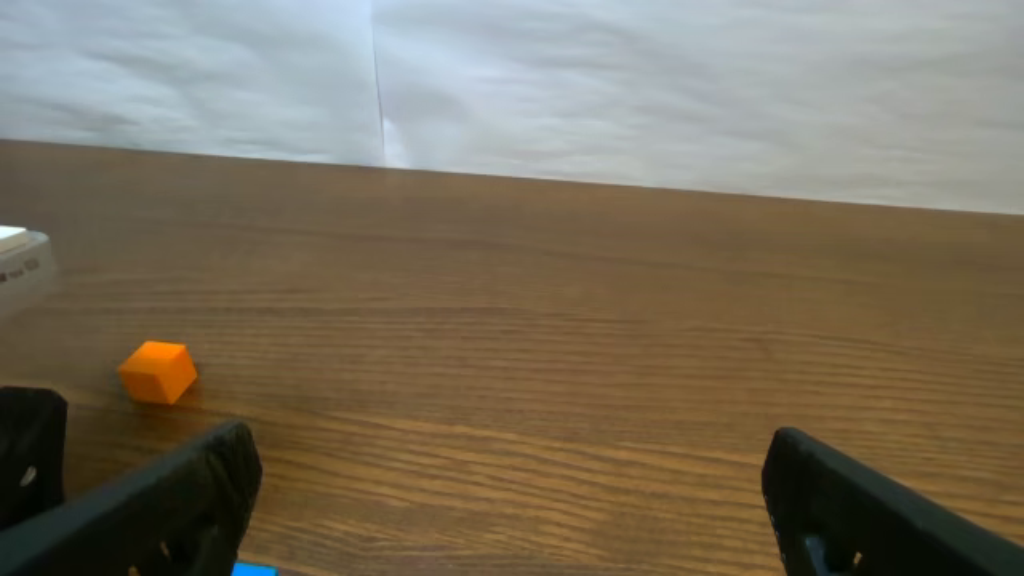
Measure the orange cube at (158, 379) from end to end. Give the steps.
Physical size ≈ 3.9 cm
Endpoints: (158, 341), (158, 404)
Size in pixels = 404 − 341 = 63 px
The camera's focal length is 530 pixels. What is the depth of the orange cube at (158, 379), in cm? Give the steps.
Depth = focal length × physical size / size in pixels = 530 × 3.9 / 63 = 32.8 cm
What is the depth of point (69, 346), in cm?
36.2
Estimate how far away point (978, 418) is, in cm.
33.2
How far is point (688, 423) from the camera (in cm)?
32.1
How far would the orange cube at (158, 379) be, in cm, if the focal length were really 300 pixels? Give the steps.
Depth = focal length × physical size / size in pixels = 300 × 3.9 / 63 = 18.6 cm
